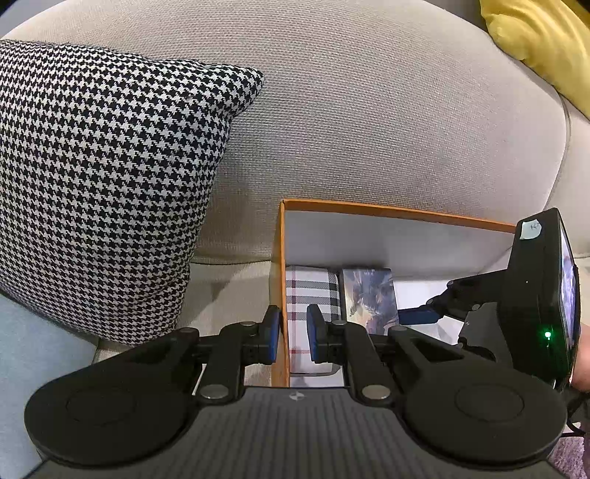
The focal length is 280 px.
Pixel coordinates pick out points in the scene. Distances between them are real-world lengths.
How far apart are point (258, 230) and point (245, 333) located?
6.88 inches

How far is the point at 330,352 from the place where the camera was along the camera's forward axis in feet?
0.32

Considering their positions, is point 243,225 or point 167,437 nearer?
point 167,437

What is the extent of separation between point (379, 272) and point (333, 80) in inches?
7.13

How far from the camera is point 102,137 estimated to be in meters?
0.12

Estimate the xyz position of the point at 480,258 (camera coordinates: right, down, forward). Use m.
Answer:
(0.211, 0.016, 0.267)

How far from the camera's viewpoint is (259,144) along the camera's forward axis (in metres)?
0.21

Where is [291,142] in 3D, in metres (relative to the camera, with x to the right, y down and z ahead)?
(-0.004, -0.081, 0.211)

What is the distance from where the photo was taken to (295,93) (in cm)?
18.6

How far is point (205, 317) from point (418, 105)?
0.877 ft

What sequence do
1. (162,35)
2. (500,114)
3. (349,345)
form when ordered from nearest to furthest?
(349,345) → (162,35) → (500,114)

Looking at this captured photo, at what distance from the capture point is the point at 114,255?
150 mm

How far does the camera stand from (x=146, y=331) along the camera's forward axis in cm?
19.6

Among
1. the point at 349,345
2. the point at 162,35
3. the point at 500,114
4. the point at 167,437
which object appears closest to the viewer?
the point at 167,437

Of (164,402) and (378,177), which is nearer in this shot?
(164,402)

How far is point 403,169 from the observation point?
9.20 inches

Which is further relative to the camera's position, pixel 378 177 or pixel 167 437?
pixel 378 177

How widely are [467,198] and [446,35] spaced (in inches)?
6.80

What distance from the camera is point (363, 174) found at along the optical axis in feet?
0.77

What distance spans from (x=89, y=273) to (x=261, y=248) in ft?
0.55

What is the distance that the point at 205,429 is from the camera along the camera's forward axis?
0.153 feet

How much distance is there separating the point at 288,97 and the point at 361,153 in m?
0.08

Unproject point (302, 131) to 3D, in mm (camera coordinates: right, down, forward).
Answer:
(5, -89, 207)
